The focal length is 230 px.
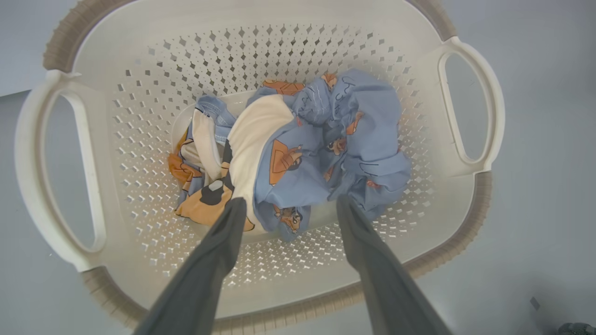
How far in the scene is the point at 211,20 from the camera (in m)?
0.176

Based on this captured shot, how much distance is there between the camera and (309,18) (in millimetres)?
191

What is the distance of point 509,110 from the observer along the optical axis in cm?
33.8

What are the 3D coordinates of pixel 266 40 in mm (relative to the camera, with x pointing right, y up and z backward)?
(-27, 107, -203)

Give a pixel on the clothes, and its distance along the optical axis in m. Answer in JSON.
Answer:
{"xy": [326, 153], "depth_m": 0.269}

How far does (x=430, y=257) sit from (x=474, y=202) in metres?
0.063

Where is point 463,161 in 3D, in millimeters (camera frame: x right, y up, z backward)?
(150, 0, -206)

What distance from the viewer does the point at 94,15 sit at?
14.8cm

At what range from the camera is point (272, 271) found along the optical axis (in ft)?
0.666

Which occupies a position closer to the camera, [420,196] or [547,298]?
[420,196]

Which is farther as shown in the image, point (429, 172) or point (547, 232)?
point (547, 232)

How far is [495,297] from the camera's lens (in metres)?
0.307

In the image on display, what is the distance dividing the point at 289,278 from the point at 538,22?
22.07 inches

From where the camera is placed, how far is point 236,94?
265mm

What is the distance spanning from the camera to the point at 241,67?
229 millimetres

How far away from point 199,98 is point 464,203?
0.924 feet

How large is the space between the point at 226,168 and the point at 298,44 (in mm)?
151
